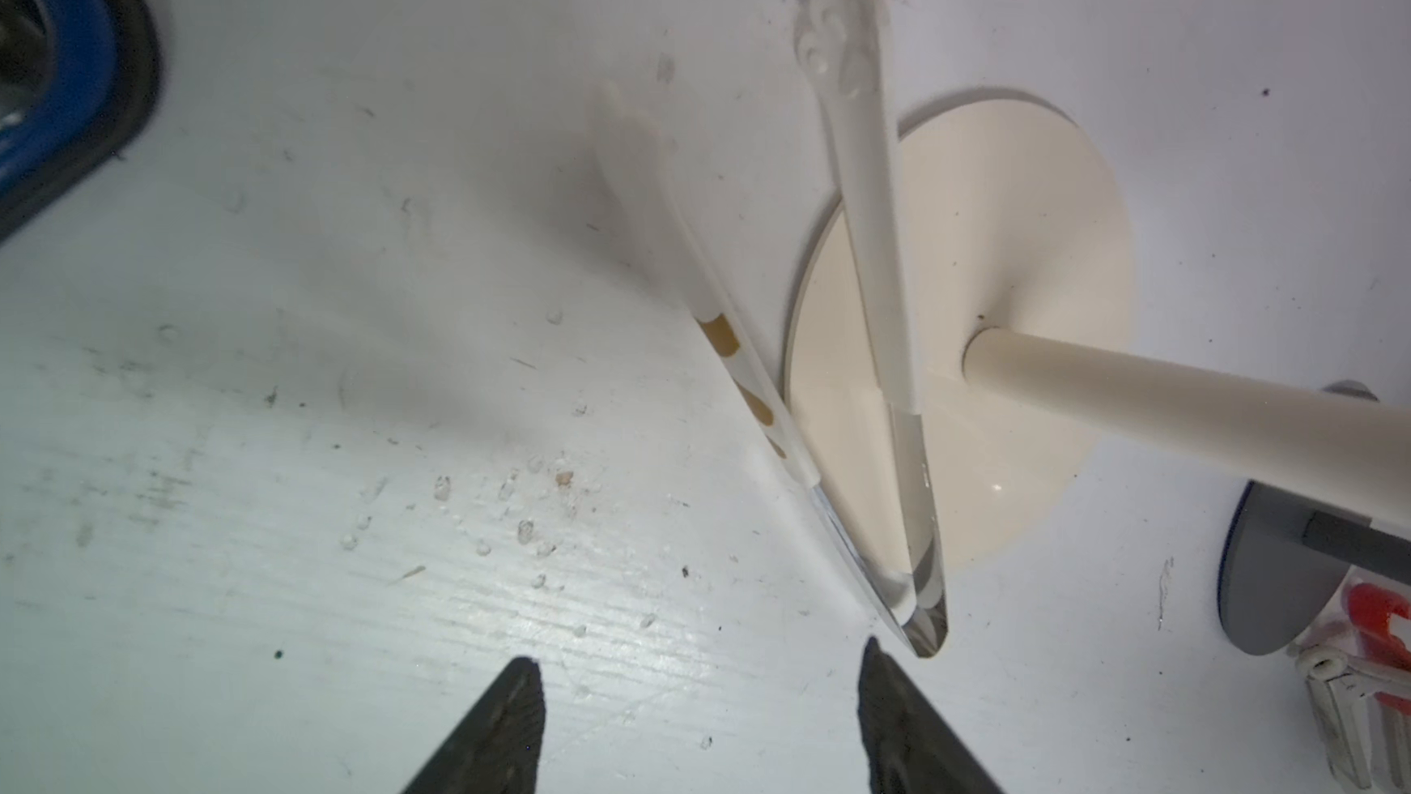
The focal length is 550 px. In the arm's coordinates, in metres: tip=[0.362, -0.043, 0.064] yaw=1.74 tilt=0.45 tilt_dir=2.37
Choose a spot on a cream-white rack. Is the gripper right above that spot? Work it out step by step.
Cream-white rack: pixel (1028, 366)
Going straight down, the gripper lands at: (630, 534)
Offset right in the picture: about 0.107 m
Offset up in the picture: about 0.040 m
Picture right, in the arm's axes = (cos(yaw), sin(yaw)) = (cos(1.74), sin(1.74)) = (-0.168, 0.986)
Picture up, in the arm's axes = (-sin(yaw), cos(yaw)) = (-0.986, -0.168)
Move = offset right * picture right + offset up * picture up = 0.107 * (-0.168, 0.986) + 0.040 * (-0.986, -0.168) = (-0.057, 0.099) m
New position = tip + move = (0.362, -0.043) + (-0.057, 0.099) = (0.305, 0.056) m
Distance to move = sqrt((-0.057)^2 + 0.099^2) = 0.114 m
Lined up (within 0.02 m)? 0.114 >= 0.02, so no
